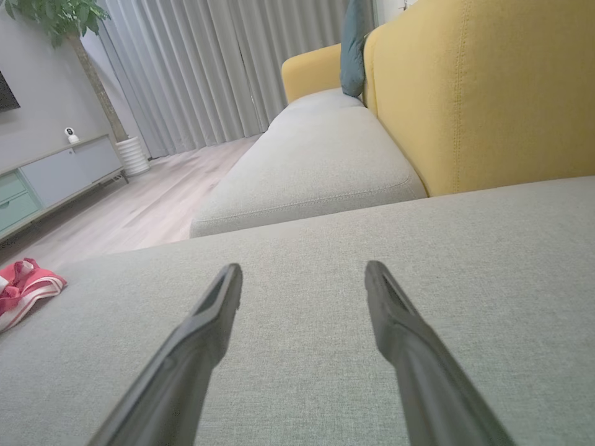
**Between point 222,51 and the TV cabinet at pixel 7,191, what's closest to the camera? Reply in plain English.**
Point 222,51 and the TV cabinet at pixel 7,191 differ in depth, and the closer of them is the TV cabinet at pixel 7,191.

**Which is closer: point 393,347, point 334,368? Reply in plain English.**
When point 393,347 and point 334,368 are compared by distance to the camera, the closer is point 393,347.

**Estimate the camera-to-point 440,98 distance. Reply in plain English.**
Along the camera's viewing axis, point 440,98 is 551 mm out.

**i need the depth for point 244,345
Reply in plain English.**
From the lens, point 244,345 is about 268 mm away.

